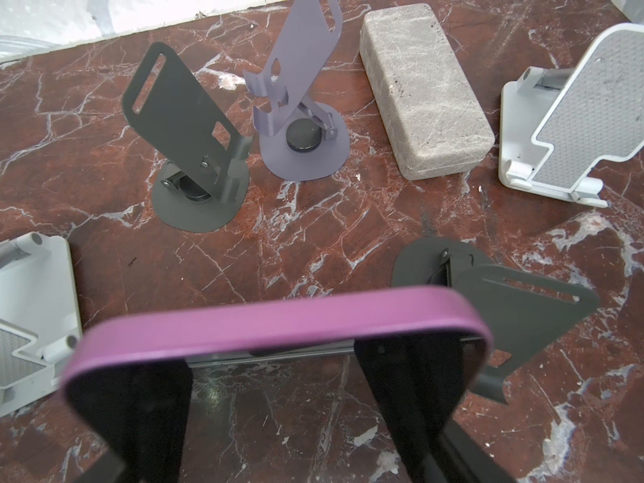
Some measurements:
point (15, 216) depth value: 208 millimetres
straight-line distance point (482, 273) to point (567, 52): 316 millimetres
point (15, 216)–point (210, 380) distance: 220 millimetres
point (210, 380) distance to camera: 180 millimetres
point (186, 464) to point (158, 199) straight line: 185 millimetres
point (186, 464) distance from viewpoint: 163 millimetres
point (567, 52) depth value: 305 millimetres
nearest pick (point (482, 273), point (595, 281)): point (482, 273)
